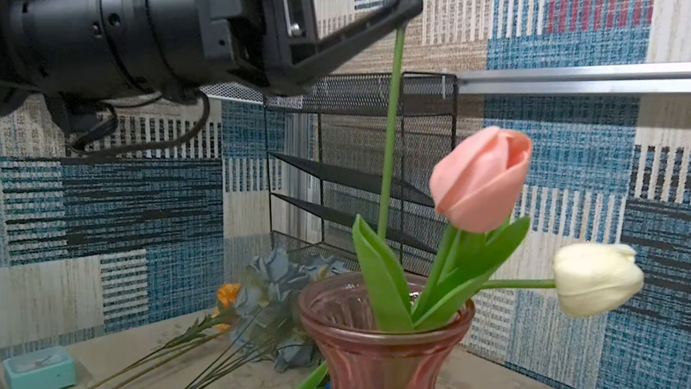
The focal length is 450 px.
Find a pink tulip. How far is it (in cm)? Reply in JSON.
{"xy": [483, 180], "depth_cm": 16.8}
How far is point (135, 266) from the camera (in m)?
0.761
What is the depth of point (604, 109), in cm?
57.2
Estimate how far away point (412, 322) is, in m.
0.217
